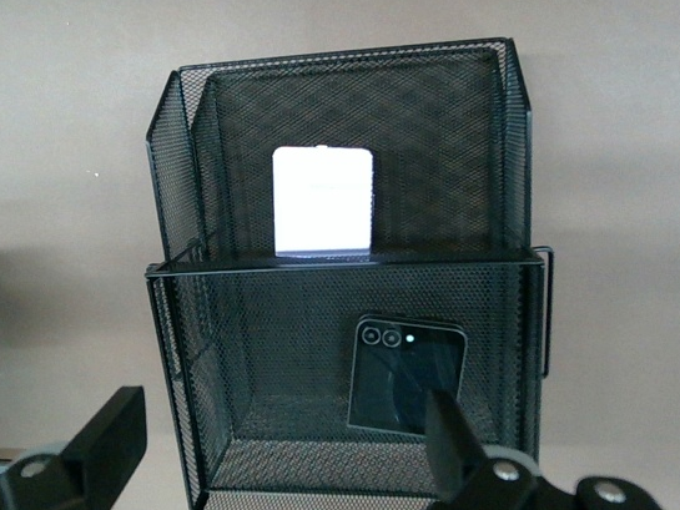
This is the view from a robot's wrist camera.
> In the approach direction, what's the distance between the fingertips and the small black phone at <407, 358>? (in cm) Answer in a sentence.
Ignoring sideways offset, the small black phone at <407, 358> is ahead of the fingertips along the gripper's axis by 14.6 cm.
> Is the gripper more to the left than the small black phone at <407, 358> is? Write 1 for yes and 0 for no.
1
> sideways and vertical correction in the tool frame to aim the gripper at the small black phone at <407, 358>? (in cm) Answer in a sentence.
To line the gripper up with the small black phone at <407, 358> in its own frame, it should move 6.8 cm right and 4.4 cm down.
